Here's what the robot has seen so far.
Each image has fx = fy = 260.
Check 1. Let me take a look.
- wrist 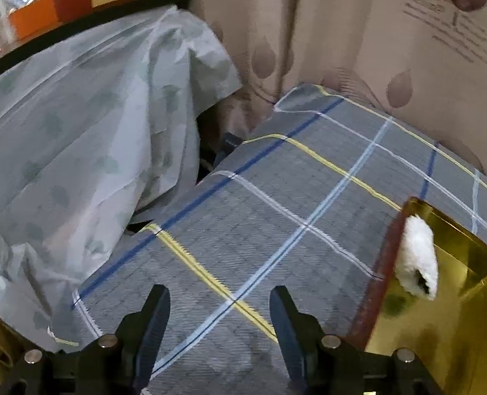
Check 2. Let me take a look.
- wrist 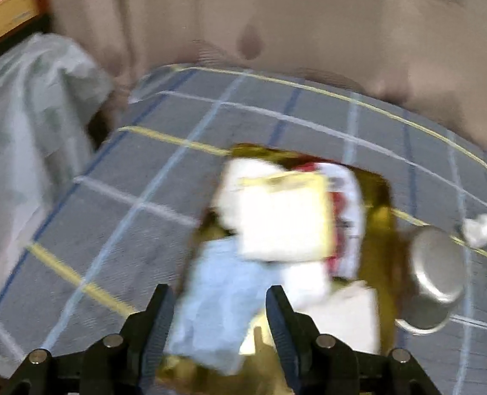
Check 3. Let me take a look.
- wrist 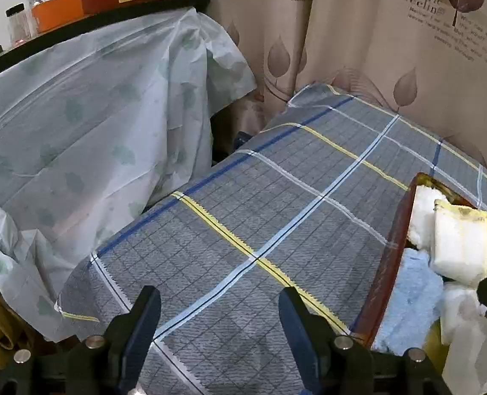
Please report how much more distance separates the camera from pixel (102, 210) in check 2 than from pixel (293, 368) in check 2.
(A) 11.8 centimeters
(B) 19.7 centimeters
B
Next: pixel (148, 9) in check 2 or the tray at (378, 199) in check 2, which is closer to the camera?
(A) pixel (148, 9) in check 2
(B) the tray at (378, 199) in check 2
B
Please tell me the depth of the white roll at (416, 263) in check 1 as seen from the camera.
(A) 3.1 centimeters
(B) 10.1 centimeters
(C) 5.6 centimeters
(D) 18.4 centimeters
D
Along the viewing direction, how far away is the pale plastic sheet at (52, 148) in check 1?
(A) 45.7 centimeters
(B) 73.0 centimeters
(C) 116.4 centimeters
A
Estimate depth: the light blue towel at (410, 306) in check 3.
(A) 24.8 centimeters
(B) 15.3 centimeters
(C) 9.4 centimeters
B
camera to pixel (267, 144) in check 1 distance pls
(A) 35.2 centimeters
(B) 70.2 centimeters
A
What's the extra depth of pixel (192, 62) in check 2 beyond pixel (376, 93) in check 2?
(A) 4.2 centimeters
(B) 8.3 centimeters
B
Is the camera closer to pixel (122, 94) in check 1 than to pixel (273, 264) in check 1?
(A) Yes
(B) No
B
